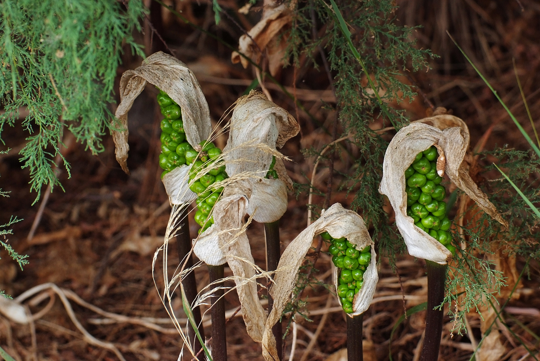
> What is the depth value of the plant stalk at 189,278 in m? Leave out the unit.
0.459
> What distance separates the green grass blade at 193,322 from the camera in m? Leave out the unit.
0.412
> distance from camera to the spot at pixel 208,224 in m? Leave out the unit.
0.407
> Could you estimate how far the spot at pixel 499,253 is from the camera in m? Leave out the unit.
0.509
